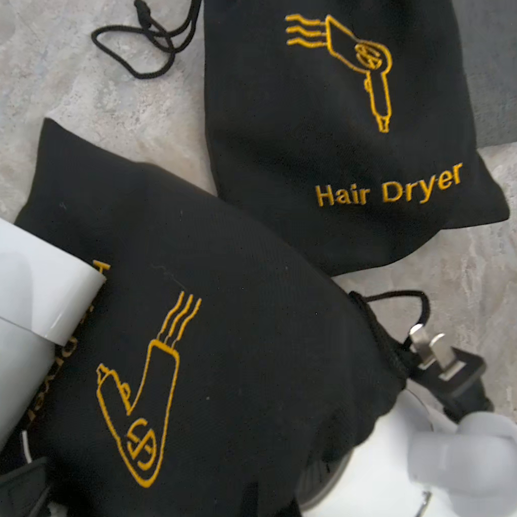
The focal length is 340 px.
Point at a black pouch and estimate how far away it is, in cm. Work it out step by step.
Pixel: (341, 127)
Opposite edges: (208, 147), (468, 94)
Size in pixels = sqrt((468 - 208)^2 + (147 - 94)^2) = 265 px
Physical size ≈ 15.8 cm
Distance = focal length * physical size / size in pixels = 340 * 15.8 / 265 = 20.3 cm
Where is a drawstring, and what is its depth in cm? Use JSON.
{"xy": [151, 28], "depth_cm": 24.4}
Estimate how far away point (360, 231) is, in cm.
22.5
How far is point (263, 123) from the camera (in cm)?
19.9
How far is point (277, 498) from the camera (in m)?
0.084
